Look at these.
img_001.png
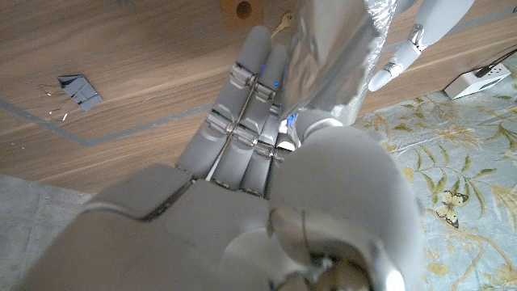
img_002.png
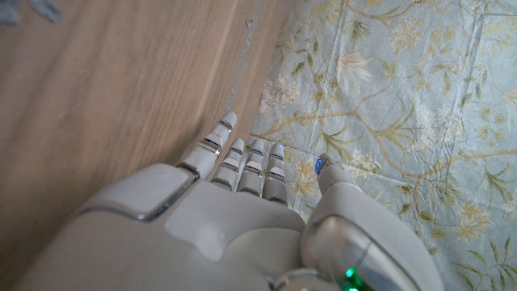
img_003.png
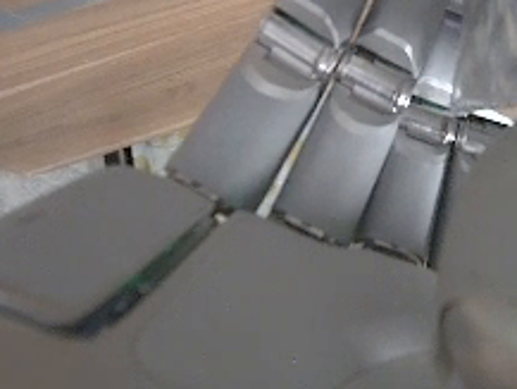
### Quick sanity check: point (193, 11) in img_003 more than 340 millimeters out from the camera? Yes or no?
Yes.

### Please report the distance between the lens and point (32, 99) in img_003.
It's roughly 637 millimeters from the lens.

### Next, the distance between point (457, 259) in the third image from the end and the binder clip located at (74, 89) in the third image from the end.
Best guess: 806 millimeters.

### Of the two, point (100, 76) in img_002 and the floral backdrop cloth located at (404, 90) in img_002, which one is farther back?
I'd go with the floral backdrop cloth located at (404, 90) in img_002.

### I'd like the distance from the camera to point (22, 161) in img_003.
It's roughly 768 millimeters from the lens.

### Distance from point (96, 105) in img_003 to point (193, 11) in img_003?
About 194 millimeters apart.

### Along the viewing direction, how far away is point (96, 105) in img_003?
I'd say 658 millimeters.

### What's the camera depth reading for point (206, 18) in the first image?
Roughly 265 millimeters.

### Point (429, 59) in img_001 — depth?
Approximately 479 millimeters.

